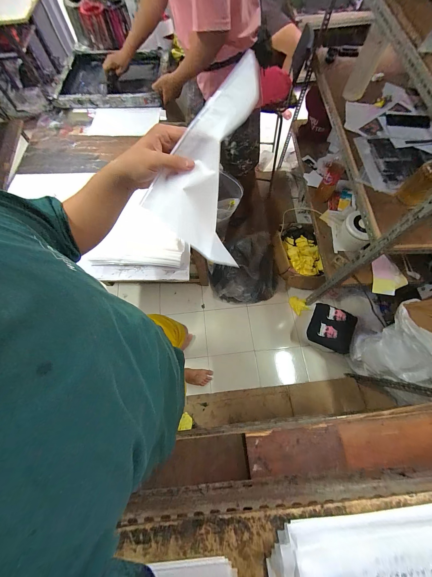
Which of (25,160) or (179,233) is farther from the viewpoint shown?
(25,160)

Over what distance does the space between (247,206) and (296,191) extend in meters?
0.594

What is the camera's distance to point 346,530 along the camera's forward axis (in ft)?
0.938

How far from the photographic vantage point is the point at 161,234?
65.7 cm

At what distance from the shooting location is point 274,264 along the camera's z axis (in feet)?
4.684

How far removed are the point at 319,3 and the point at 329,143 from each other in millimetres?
1172

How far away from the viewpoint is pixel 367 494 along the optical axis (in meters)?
0.324

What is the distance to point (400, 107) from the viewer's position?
0.939 metres

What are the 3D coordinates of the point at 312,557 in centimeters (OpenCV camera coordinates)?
(12.6, 35.0, 27.8)

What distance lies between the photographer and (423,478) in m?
0.332

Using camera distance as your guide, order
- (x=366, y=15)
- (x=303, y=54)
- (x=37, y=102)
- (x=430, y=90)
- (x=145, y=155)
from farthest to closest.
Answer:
(x=37, y=102) > (x=366, y=15) > (x=303, y=54) > (x=430, y=90) > (x=145, y=155)

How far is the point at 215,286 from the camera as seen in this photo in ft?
4.409

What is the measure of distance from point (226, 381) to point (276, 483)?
3.131 feet

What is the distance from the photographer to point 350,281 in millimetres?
1036

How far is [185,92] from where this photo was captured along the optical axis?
93.4 cm

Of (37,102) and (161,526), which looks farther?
(37,102)

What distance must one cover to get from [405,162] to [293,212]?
0.616 m

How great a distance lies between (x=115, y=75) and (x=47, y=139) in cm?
48.6

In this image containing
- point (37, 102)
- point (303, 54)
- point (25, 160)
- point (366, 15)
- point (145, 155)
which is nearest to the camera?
point (145, 155)

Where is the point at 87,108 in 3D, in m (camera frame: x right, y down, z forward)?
(-0.585, -0.818, 0.969)

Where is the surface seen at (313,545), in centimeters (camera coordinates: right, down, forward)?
(13.0, 34.1, 28.3)

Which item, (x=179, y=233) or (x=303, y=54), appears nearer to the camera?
(x=179, y=233)

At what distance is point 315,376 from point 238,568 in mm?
1116
